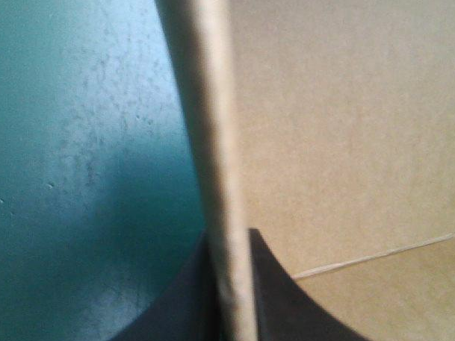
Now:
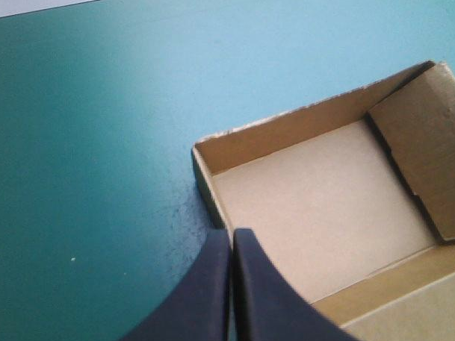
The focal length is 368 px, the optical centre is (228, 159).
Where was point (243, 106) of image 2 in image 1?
out of view
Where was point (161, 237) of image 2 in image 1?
[64, 97]
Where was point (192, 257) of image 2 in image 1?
[104, 142]
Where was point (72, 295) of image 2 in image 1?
out of view
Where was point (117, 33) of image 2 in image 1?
out of view
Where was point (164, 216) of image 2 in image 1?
[78, 68]
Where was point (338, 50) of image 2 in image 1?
out of view
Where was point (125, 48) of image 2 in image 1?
out of view
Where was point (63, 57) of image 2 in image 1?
out of view
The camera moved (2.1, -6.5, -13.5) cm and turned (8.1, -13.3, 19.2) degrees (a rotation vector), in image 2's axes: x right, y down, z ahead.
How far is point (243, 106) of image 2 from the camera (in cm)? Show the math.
Match in image 1: out of view, so can't triangulate
Estimated depth ≈ 49.2 cm
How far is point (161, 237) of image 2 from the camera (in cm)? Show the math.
Match in image 1: (64, 97)
Lens distortion: small
Without the rotation = (64, 97) rotated by (-8.1, 13.3, -19.2) degrees = (156, 191)
Disparity in y = 191 − 237 = -46 px
Pixels from centre = 191 − 159 = 32 px
Depth = (focal length × move down − pixels from centre × move ahead) / disparity = (368 × (-6.5) − 32 × (-13.5)) / (-46) = (-2392 − (-432)) / (-46) = -1960 / (-46) = 42.6 cm
